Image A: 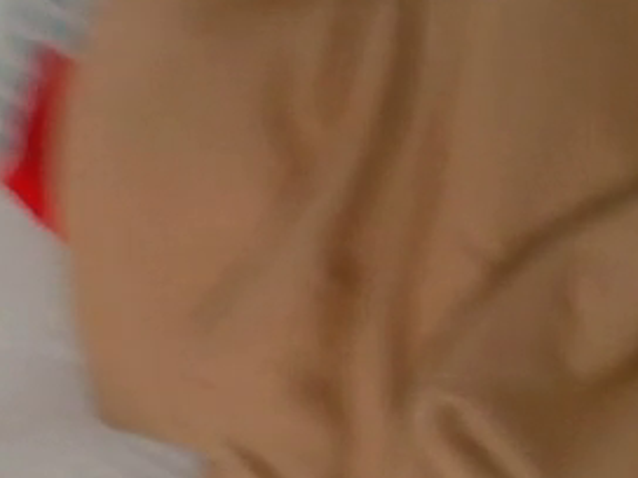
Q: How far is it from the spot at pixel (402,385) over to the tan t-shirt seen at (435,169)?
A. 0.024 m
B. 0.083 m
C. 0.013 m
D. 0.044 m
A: D. 0.044 m
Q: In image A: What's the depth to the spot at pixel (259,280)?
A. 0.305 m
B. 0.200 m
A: B. 0.200 m
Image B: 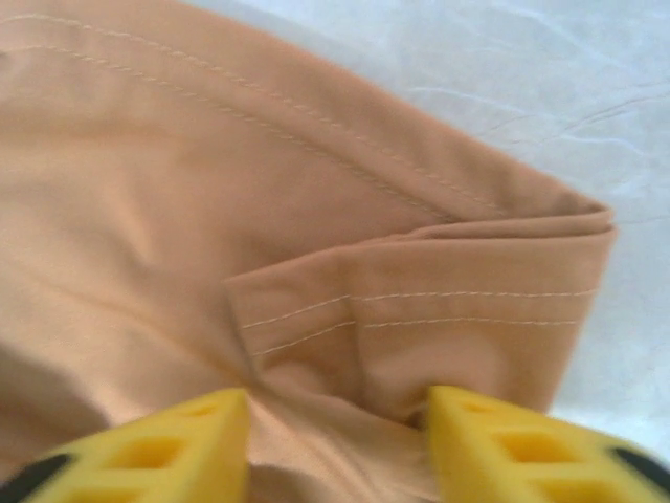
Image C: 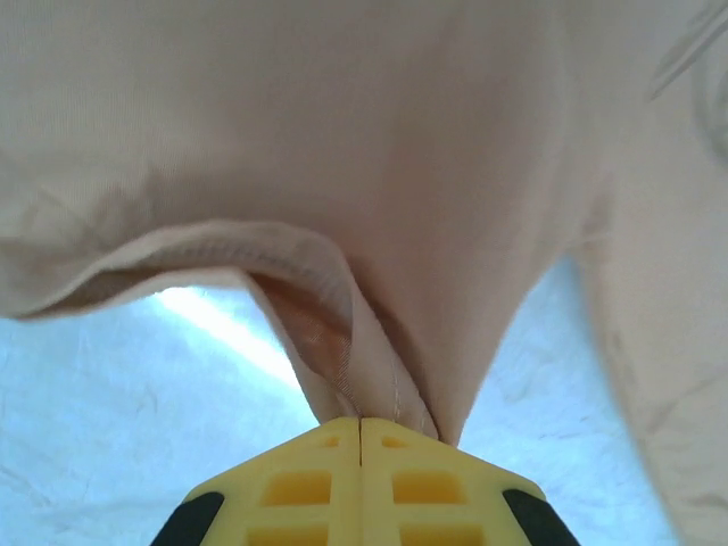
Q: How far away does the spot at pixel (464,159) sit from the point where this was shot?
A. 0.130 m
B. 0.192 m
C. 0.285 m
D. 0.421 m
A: A. 0.130 m
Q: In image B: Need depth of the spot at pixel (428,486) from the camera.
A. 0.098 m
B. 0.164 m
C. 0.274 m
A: A. 0.098 m
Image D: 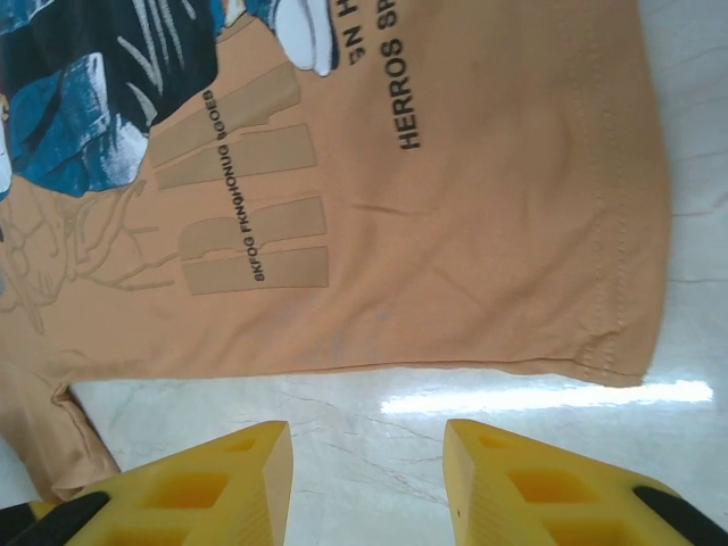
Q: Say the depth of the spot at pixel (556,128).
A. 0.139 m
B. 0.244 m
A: A. 0.139 m
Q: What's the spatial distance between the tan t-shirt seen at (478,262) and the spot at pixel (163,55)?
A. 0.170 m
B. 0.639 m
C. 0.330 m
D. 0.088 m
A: A. 0.170 m
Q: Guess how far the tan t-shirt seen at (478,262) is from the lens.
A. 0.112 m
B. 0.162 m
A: B. 0.162 m
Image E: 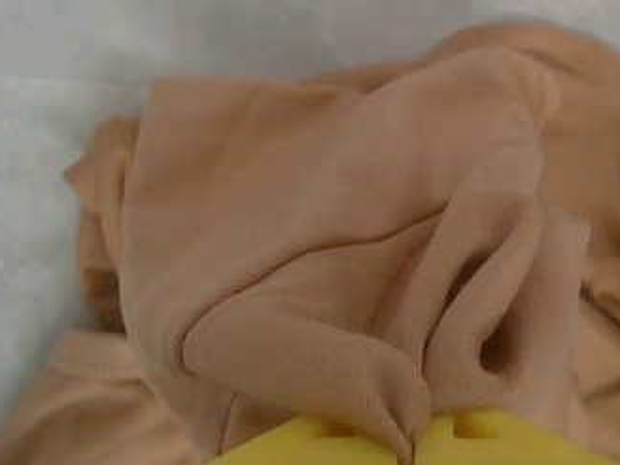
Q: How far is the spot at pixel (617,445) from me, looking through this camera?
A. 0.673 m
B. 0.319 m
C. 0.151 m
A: B. 0.319 m
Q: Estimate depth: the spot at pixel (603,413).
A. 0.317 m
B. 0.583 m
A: A. 0.317 m
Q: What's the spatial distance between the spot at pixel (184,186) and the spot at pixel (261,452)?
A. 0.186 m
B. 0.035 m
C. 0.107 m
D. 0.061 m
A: A. 0.186 m
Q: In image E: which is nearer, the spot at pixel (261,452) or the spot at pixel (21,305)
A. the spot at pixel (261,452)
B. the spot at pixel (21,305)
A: A. the spot at pixel (261,452)
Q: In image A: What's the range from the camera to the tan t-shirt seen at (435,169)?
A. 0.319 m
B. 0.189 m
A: B. 0.189 m
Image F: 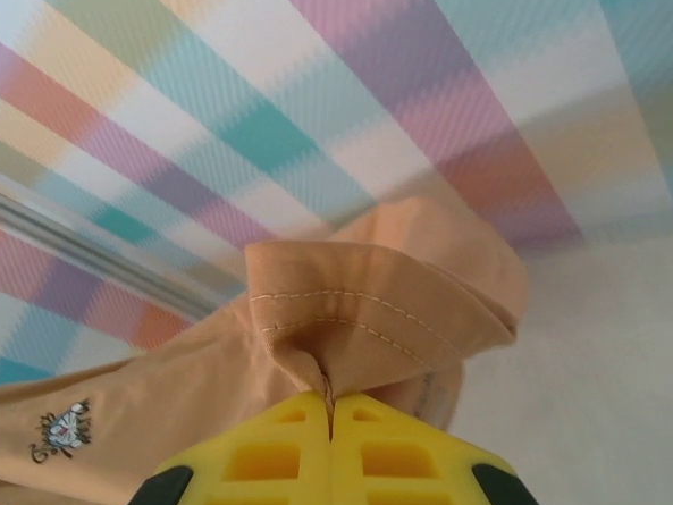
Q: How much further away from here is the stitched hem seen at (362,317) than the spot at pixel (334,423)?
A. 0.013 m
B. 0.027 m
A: B. 0.027 m
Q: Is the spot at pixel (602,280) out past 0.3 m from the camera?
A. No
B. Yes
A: B. Yes
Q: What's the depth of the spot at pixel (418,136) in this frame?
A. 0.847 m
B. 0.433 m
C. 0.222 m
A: B. 0.433 m
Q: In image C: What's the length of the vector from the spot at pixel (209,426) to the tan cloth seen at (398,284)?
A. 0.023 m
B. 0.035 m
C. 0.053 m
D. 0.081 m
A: D. 0.081 m
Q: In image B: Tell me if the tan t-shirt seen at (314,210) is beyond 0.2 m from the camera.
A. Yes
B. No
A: B. No
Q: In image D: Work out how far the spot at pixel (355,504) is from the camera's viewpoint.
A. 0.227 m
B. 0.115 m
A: A. 0.227 m
